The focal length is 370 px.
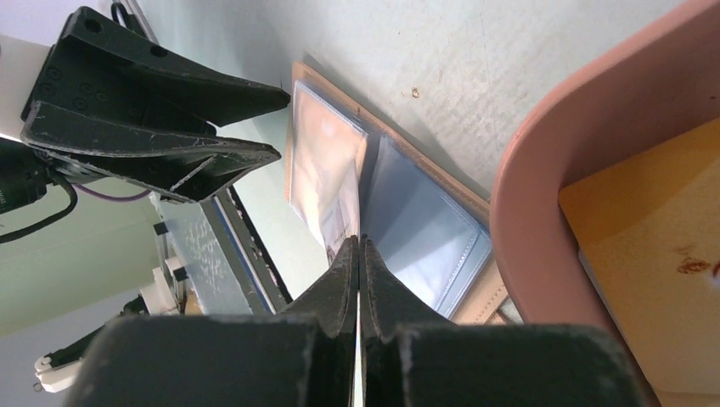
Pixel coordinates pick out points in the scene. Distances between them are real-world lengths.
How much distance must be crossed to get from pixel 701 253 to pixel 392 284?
0.068m

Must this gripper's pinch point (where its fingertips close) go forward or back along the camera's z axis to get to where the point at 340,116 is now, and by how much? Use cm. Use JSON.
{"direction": "forward", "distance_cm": 2.6}

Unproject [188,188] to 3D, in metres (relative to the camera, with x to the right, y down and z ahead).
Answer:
(-0.117, -0.010, 0.245)

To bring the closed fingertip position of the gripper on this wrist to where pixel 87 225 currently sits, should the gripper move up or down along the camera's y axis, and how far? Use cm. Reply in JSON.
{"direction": "down", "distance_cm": 6.9}

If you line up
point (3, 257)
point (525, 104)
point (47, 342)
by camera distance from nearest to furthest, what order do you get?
point (525, 104) < point (3, 257) < point (47, 342)

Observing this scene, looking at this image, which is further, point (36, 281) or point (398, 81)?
point (36, 281)

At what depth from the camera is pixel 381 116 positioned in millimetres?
170

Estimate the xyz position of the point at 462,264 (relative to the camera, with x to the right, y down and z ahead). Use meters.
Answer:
(0.042, 0.026, 0.156)

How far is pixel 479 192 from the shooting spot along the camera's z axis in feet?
0.461

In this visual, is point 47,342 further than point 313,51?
Yes

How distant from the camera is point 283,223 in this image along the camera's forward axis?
303 millimetres

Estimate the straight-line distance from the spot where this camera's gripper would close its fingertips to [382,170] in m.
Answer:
0.042

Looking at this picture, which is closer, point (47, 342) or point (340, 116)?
point (340, 116)

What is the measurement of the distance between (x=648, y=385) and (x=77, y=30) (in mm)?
285

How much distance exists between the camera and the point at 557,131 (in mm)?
77

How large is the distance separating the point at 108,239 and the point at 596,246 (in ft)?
6.145

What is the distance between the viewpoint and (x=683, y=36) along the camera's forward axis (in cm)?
5.5

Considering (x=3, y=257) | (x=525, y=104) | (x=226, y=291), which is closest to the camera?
(x=525, y=104)

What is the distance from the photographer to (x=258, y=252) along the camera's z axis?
1.225ft

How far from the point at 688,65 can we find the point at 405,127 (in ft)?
0.338

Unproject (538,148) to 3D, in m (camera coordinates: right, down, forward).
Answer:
(0.038, -0.012, 0.079)

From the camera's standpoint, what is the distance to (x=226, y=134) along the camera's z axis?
0.333 m

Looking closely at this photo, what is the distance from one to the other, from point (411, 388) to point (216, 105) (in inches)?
9.52

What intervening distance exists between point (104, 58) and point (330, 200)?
0.153 meters

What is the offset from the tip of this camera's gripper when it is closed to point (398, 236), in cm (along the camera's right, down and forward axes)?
(1.9, -0.1, 2.8)

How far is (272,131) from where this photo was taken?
261 millimetres

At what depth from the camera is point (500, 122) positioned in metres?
0.125
